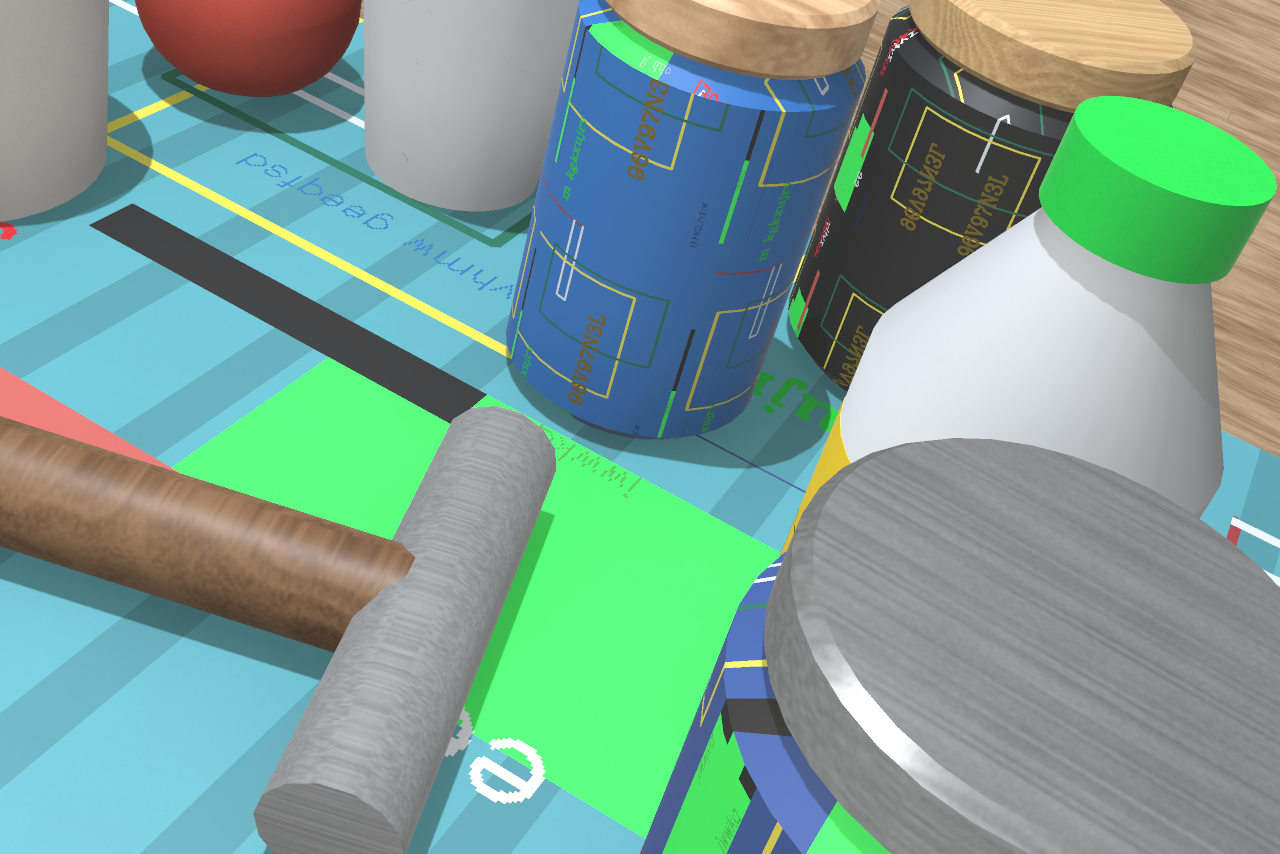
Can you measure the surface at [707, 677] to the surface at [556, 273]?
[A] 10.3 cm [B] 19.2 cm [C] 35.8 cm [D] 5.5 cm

A

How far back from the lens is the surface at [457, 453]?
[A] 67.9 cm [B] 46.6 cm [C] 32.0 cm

C

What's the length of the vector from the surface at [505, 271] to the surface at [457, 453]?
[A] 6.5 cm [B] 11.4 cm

B

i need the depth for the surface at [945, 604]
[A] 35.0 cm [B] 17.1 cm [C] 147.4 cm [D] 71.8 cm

B

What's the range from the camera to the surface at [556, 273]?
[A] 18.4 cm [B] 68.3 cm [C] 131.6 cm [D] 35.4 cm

D

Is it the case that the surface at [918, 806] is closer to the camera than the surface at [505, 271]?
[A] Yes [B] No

A

